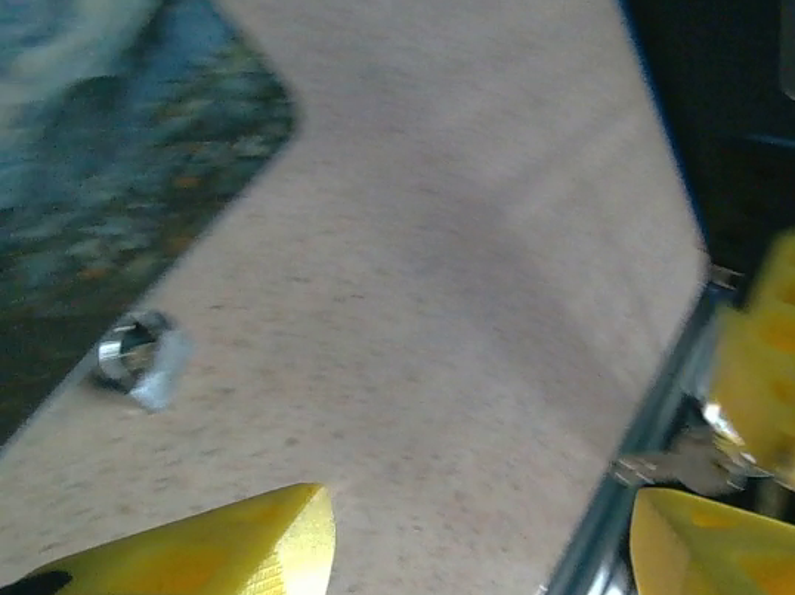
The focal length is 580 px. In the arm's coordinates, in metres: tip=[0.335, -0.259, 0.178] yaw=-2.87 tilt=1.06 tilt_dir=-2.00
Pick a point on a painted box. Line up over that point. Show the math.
Painted box: pixel (90, 145)
Where the gripper would land: (126, 483)
Gap right in the image ≈ -0.044 m
Gap up in the image ≈ 0.084 m
Image right, in the arm's axes = (cos(yaw), sin(yaw)) = (cos(-2.87), sin(-2.87)) = (-0.963, -0.268)
Image up, in the arm's axes = (-sin(yaw), cos(yaw)) = (0.268, -0.963)
Move = gap right * image right + gap up * image up = -0.044 * (-0.963, -0.268) + 0.084 * (0.268, -0.963) = (0.065, -0.069) m
Goal = tip + move = (0.335, -0.259) + (0.065, -0.069) = (0.400, -0.328) m
Length of the move = sqrt(0.065^2 + (-0.069)^2) = 0.095 m
Lined up before moving (within 0.02 m)? 0.095 >= 0.02, so no
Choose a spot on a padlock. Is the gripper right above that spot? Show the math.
Padlock: pixel (133, 359)
Where the gripper would land: (126, 483)
Gap right in the image ≈ -0.013 m
Gap up in the image ≈ 0.040 m
Image right, in the arm's axes = (cos(yaw), sin(yaw)) = (cos(-2.87), sin(-2.87)) = (-0.963, -0.268)
Image up, in the arm's axes = (-sin(yaw), cos(yaw)) = (0.268, -0.963)
Move = gap right * image right + gap up * image up = -0.013 * (-0.963, -0.268) + 0.040 * (0.268, -0.963) = (0.023, -0.035) m
Goal = tip + move = (0.335, -0.259) + (0.023, -0.035) = (0.358, -0.294) m
Length of the move = sqrt(0.023^2 + (-0.035)^2) = 0.042 m
Lined up (within 0.02 m)? 0.042 >= 0.02, so no
